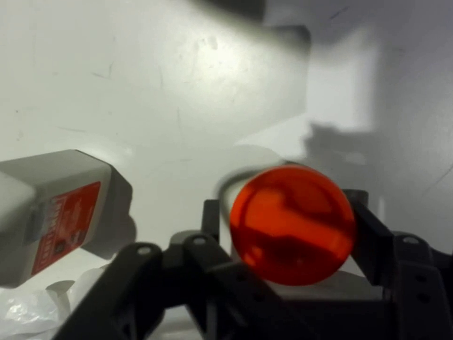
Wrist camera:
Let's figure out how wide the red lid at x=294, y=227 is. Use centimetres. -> 5.1
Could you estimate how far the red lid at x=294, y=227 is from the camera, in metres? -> 0.144
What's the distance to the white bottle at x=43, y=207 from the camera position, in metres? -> 0.158
